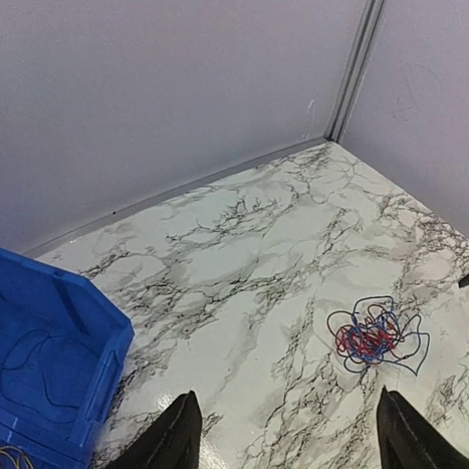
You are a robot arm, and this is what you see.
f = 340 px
Question: Ignoring left-right and up-down, how far ahead of the fingers along the gripper's axis is the blue plastic bin at 43,342? Report lengths in cm. Round it.
Answer: 17

Question: What lateral offset separates the blue plastic bin at 43,342 from the gripper's fingertips? Report lengths in cm. Round it. Count right as positive.
Answer: -28

